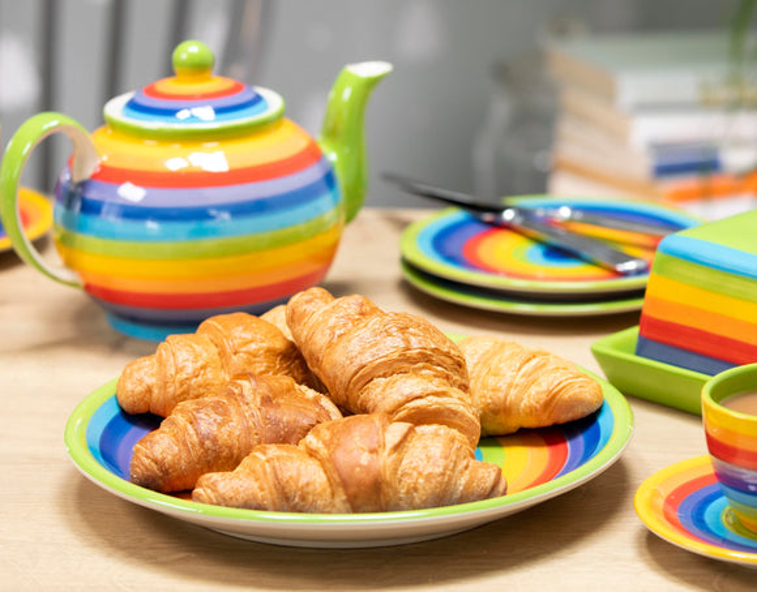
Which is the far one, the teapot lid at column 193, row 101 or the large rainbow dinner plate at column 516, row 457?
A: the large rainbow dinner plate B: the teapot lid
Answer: B
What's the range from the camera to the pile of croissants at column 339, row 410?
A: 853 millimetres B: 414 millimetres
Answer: A
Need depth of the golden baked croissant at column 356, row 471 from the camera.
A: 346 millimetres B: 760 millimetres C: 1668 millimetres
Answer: B
